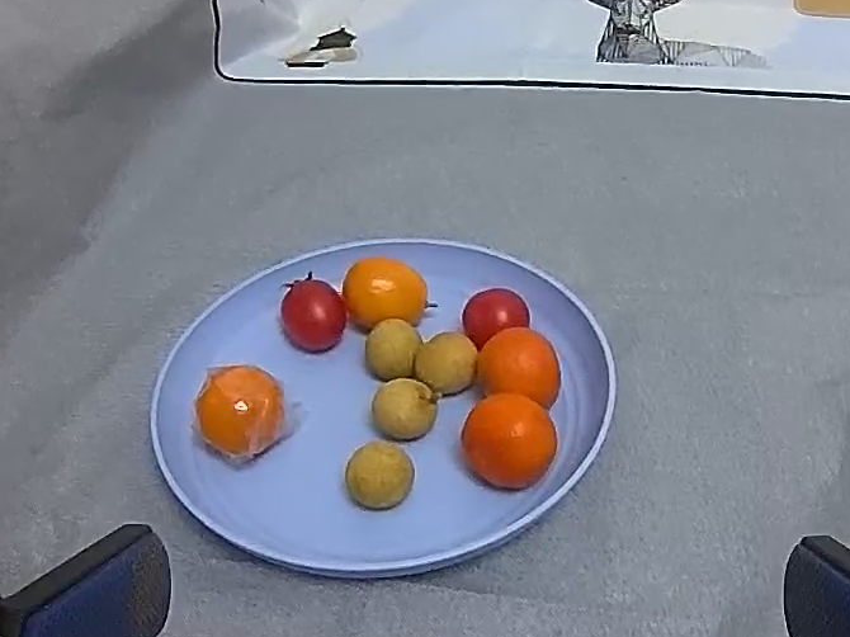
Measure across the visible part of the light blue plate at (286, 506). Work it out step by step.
Real span ≈ 19.0 cm
Opposite edges: (151, 408), (612, 408)
Span in the image = 612 − 151 = 461 px
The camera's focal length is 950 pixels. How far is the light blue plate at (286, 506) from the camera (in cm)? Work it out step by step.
Depth = focal length × real span ÷ span in the image = 950 × 19.0 ÷ 461 = 39.2 cm
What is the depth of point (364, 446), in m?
0.362
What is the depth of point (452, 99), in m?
0.613
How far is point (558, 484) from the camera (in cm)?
35.5
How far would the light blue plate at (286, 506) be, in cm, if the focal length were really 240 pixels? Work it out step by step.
Depth = focal length × real span ÷ span in the image = 240 × 19.0 ÷ 461 = 9.9 cm
